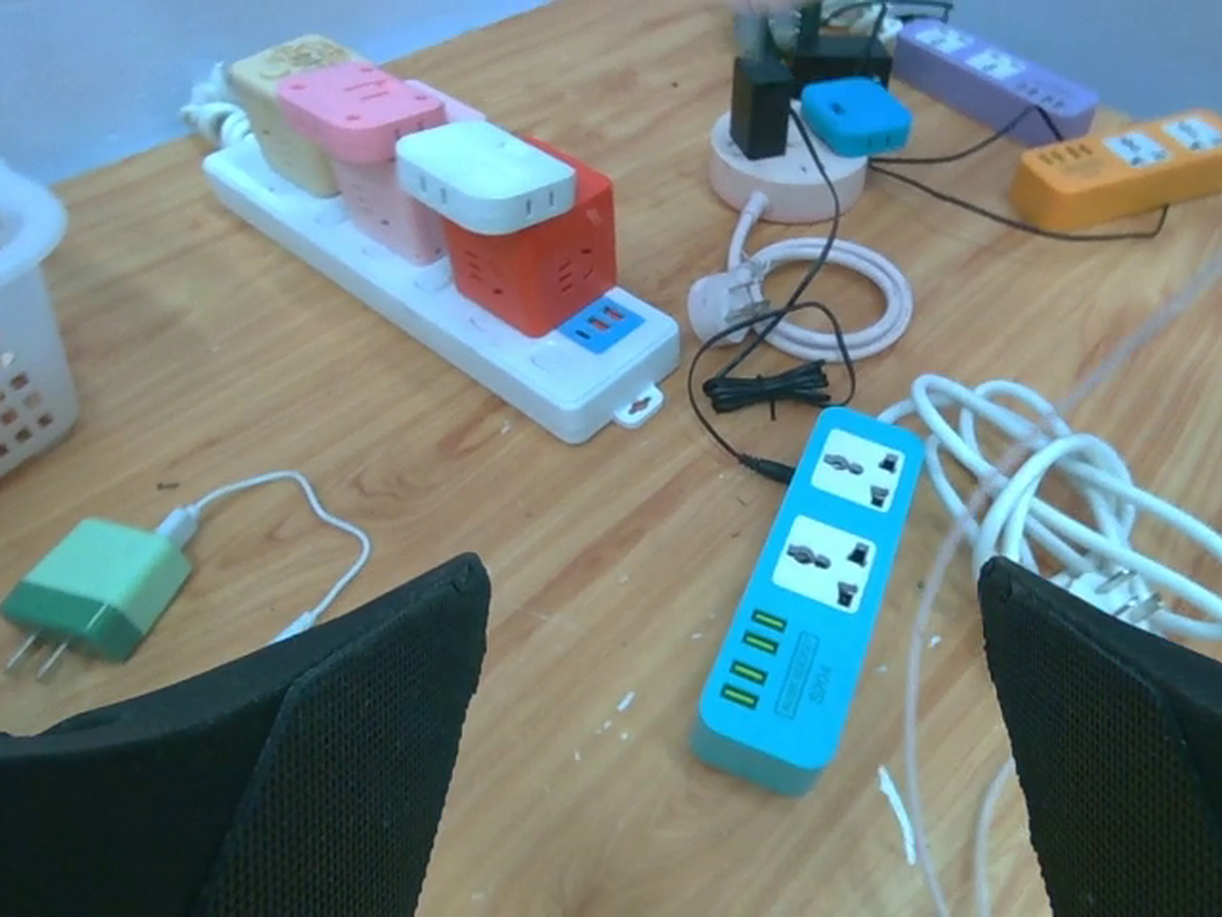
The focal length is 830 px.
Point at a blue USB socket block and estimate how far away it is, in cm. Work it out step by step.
Location: (776, 696)
Edge pixels: (751, 577), (874, 623)
Size in the image = √((874 - 751)² + (623 - 577)²) = 131 px
True size ≈ 4.8 cm
Distance = focal length × true size / size in the image = 830 × 4.8 / 131 = 30.4 cm
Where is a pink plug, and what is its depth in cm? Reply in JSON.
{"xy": [350, 106], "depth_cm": 36.4}
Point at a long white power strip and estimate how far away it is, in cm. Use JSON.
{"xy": [573, 377], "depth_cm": 37.6}
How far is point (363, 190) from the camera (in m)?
0.401
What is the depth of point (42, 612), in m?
0.294
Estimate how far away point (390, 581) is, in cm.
33.9
